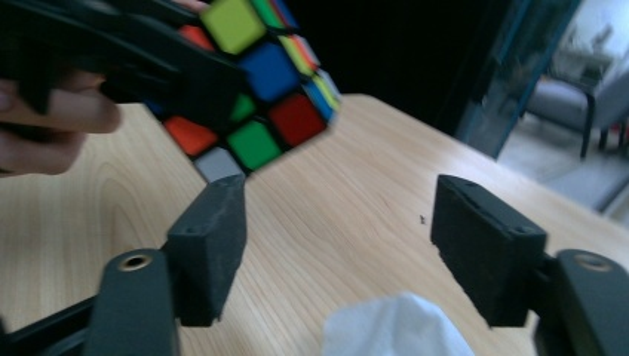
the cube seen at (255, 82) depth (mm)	117
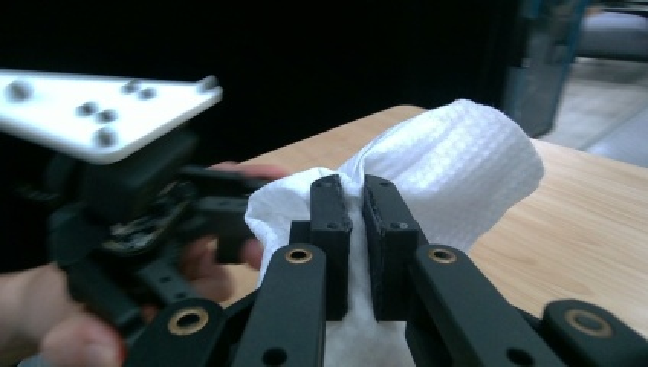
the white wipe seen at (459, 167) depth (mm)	117
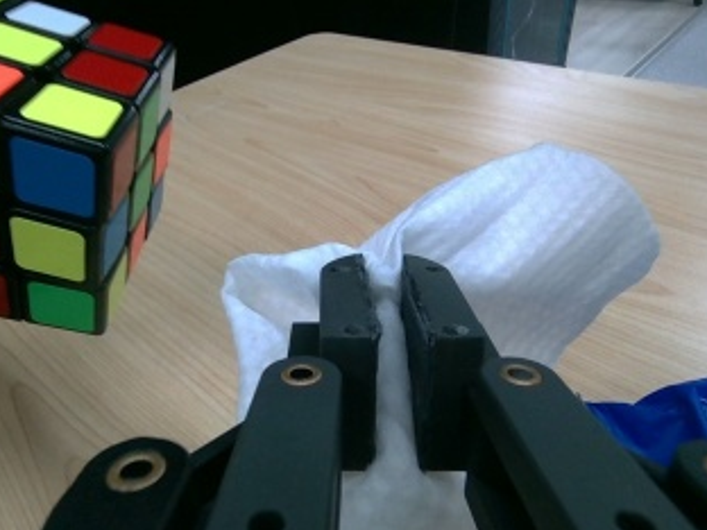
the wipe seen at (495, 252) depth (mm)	122
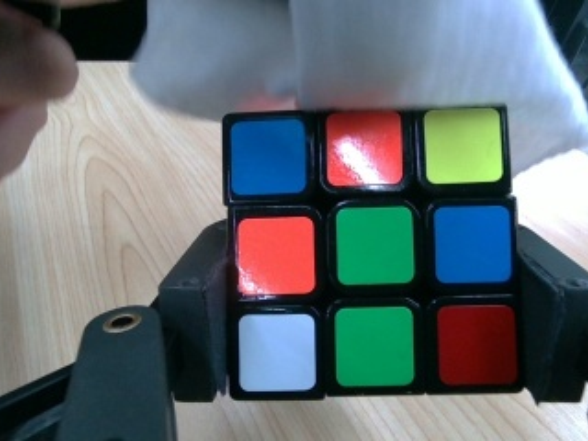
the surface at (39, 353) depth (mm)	162
